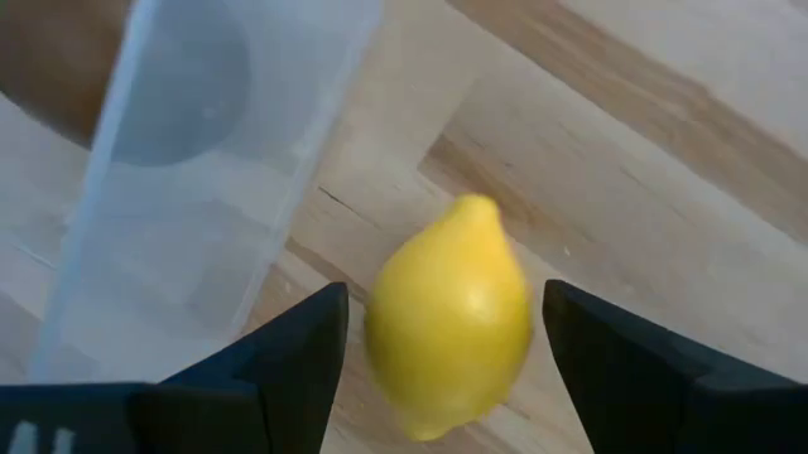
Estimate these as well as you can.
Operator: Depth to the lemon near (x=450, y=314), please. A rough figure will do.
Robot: 9cm.
